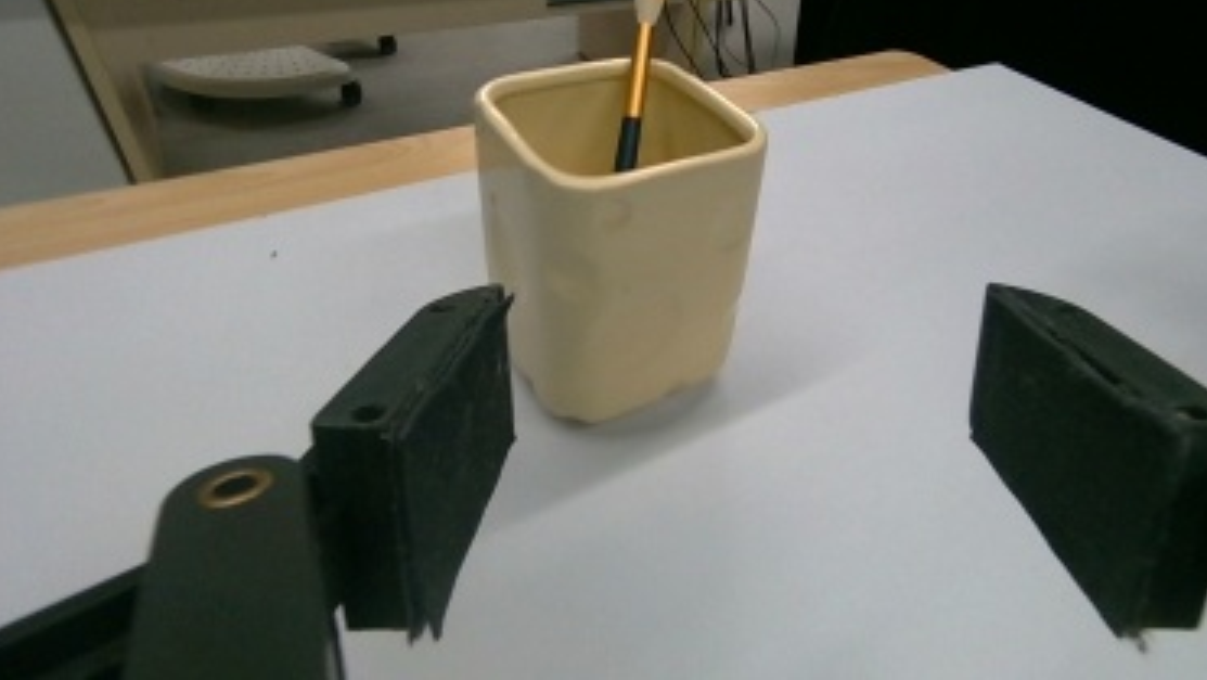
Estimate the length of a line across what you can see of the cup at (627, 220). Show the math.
True size: about 13.2 cm
Endpoints: (613, 59), (645, 406)
Apparent size = sqrt((645 - 613)^2 + (406 - 59)^2) = 348 px
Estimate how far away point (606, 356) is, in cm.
24.1
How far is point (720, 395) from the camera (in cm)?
28.9
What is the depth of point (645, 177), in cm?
20.4
